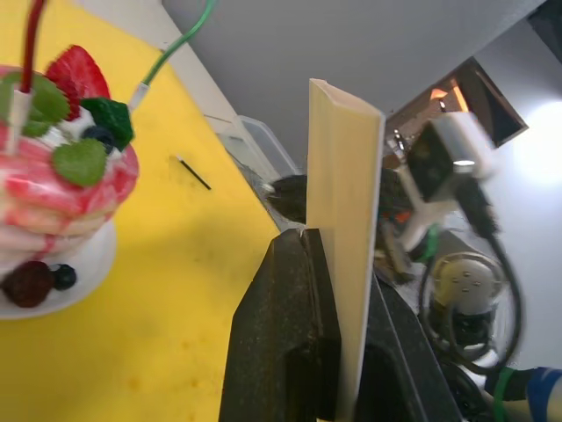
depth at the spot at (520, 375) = 32.4 cm
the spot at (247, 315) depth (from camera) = 6.4 cm
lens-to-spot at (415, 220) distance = 23.7 cm
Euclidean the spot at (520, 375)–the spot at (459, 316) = 8.5 cm
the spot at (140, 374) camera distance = 19.0 cm
